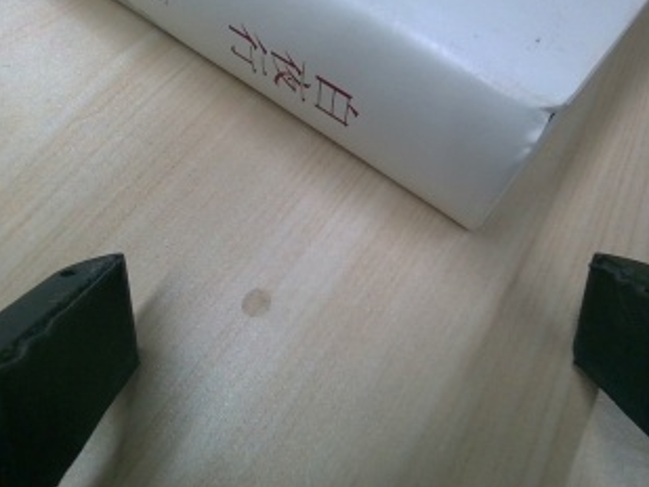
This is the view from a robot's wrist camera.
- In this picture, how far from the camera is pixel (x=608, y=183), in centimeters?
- Around 11.8 cm.
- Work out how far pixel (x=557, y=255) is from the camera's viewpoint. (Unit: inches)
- 4.3 in, roughly.
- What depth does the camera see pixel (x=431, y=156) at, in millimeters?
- It's about 95 mm away.
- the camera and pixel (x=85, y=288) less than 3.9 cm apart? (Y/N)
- N
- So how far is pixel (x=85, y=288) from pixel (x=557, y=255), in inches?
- Roughly 3.9 in in a straight line.
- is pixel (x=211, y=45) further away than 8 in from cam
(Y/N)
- N
